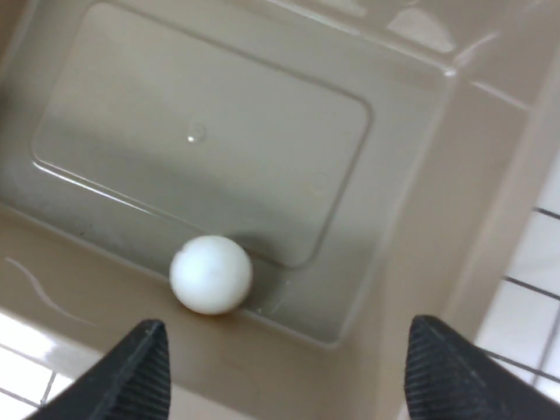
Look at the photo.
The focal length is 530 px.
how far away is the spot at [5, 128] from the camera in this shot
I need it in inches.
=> 11.7 inches.
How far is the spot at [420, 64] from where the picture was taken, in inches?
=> 11.2 inches.
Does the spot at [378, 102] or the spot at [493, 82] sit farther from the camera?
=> The spot at [378, 102].
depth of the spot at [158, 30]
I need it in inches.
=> 11.6 inches.
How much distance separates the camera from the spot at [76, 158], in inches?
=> 11.5 inches.
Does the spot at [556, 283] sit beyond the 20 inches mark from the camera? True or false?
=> False.
